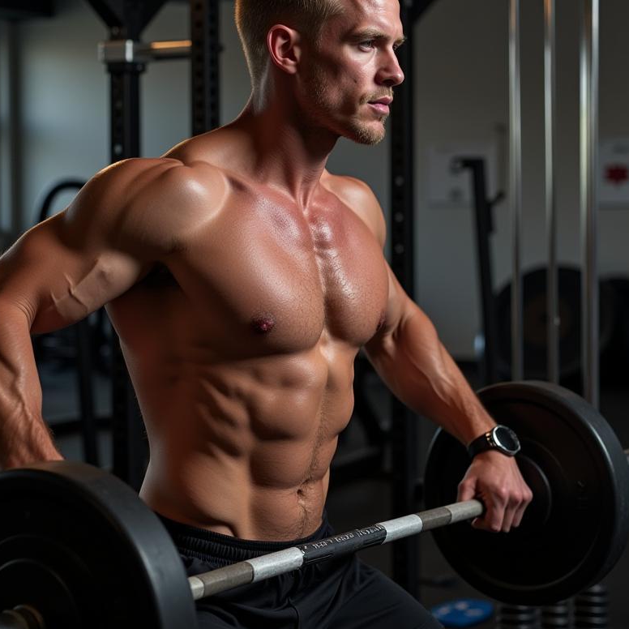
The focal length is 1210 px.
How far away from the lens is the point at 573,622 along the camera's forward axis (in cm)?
292

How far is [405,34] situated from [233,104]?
662cm

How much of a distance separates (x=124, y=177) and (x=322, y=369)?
0.41 metres

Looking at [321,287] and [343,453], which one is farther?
[343,453]

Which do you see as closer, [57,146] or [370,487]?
[370,487]

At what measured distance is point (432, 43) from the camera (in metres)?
8.88

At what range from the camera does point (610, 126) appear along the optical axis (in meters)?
8.39

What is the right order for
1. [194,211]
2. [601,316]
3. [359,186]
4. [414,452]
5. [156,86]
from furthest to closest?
1. [156,86]
2. [601,316]
3. [414,452]
4. [359,186]
5. [194,211]

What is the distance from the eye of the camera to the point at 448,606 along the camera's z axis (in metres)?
3.68

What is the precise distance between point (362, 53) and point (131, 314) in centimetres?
50

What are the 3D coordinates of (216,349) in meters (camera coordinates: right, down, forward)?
(-0.14, 0.05, 1.68)

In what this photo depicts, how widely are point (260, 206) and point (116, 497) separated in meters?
0.58

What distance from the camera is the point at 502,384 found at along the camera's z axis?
2126mm

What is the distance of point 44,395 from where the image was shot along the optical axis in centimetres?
813

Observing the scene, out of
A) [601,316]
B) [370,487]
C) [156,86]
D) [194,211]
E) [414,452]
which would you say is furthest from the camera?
[156,86]

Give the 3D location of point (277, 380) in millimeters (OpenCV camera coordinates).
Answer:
(-53, 94, 1730)

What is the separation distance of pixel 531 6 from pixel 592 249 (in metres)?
6.34

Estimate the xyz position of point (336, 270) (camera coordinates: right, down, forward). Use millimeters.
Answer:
(34, -67, 1824)

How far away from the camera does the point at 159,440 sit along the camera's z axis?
171 centimetres

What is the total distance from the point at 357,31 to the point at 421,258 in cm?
746

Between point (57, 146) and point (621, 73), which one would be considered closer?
point (621, 73)

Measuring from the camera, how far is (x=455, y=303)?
29.5 ft

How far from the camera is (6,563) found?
136 cm
